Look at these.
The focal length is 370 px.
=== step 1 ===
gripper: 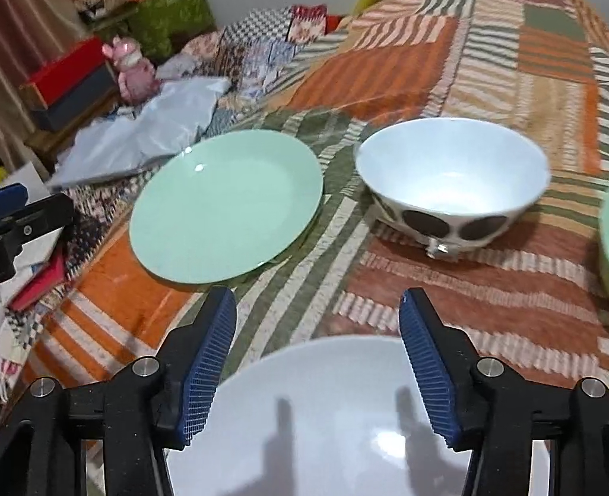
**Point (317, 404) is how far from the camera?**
186mm.

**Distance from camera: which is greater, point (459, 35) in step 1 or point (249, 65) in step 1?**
Point (249, 65) in step 1.

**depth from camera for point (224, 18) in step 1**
1578mm.

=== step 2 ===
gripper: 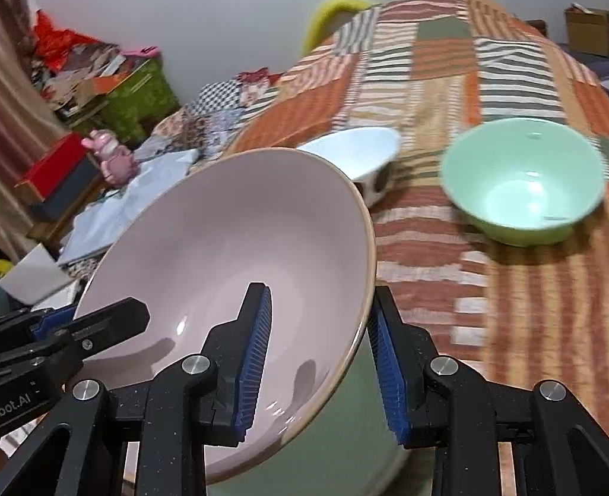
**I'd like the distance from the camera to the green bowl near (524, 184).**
300mm.

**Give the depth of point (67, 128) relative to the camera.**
1516mm.

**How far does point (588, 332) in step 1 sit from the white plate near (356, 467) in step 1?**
164mm.

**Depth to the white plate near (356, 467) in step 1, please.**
168mm.

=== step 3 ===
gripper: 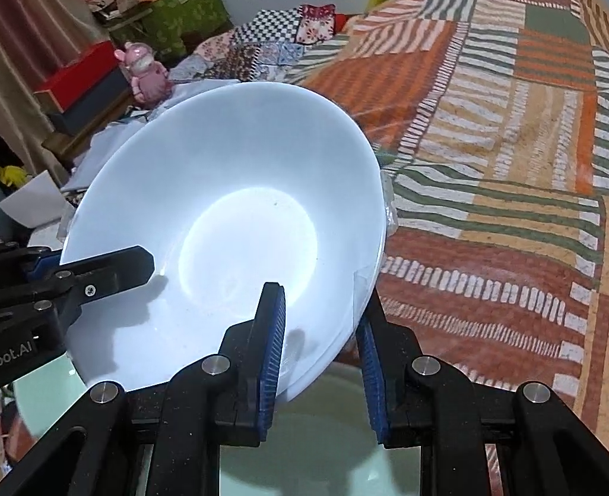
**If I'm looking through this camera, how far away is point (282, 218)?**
168mm.

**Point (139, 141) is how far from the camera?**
164mm.

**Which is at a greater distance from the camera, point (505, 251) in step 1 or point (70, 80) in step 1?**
Point (70, 80) in step 1.

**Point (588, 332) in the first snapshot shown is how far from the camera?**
178mm.

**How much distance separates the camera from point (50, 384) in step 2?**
101mm.

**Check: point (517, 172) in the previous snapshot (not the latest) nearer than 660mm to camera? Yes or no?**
Yes.

